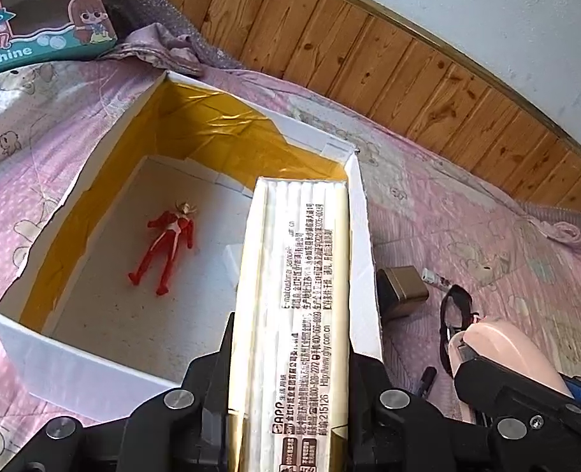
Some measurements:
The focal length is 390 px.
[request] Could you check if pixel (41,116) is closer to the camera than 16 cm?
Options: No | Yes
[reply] No
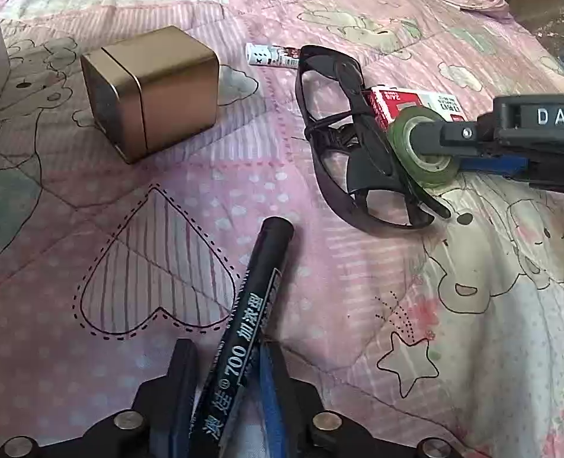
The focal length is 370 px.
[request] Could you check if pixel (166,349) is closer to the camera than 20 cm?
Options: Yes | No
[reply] Yes
